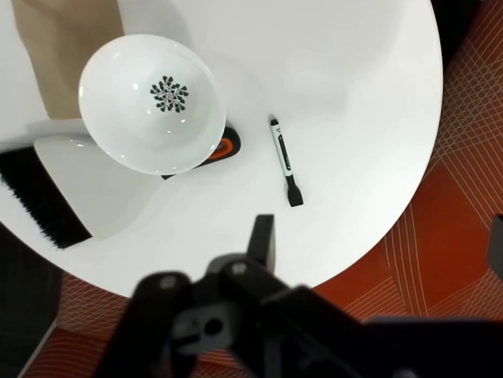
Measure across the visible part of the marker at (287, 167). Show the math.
Physical size ≈ 12.7 cm
Opposite edges: (274, 116), (297, 205)
Size in pixels = √((297 − 274)² + (205 − 116)²) = 92 px
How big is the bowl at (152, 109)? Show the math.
Physical size ≈ 14.6 cm
Opposite edges: (121, 37), (180, 171)
Size in pixels = √((180 − 121)² + (171 − 37)²) = 146 px
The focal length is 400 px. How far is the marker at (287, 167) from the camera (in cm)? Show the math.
Distance = focal length × physical size ÷ size in pixels = 400 × 12.7 ÷ 92 = 55.2 cm
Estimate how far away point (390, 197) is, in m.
0.561
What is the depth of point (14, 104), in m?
0.451
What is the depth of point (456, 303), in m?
1.046
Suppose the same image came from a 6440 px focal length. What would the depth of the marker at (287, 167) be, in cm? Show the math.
Distance = focal length × physical size ÷ size in pixels = 6440 × 12.7 ÷ 92 = 889.0 cm
